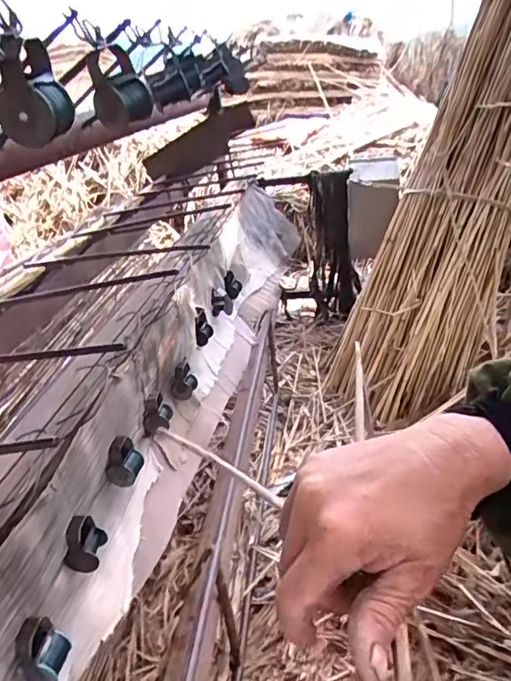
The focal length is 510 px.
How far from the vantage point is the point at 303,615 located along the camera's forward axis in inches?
9.30

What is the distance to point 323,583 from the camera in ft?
0.763

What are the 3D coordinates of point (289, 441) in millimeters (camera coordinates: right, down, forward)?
(113, 330, 1678)

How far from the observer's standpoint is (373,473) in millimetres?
250

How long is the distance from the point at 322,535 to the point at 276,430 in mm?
1503

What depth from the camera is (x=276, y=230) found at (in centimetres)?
189.6

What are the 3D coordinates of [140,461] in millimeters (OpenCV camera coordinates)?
(-180, 191, 803)

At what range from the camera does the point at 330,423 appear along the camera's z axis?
1734 mm

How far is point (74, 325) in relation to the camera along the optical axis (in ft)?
3.452

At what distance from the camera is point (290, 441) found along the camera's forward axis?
5.504 feet

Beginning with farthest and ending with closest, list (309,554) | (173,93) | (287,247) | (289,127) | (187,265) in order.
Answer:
(289,127), (287,247), (187,265), (173,93), (309,554)

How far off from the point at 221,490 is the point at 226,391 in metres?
0.451

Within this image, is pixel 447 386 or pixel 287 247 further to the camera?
pixel 287 247

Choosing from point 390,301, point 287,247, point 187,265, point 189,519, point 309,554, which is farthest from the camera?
point 287,247

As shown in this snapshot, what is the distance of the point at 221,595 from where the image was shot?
0.935m

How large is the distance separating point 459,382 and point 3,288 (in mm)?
1509

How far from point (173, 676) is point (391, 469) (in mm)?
761

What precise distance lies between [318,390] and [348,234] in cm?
65.8

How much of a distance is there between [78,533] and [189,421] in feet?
1.466

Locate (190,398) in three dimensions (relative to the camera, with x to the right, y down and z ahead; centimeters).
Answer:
(-14.0, 12.6, 110.9)

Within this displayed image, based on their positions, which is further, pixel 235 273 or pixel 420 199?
pixel 420 199

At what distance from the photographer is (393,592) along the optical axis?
0.733ft

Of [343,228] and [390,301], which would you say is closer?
[390,301]
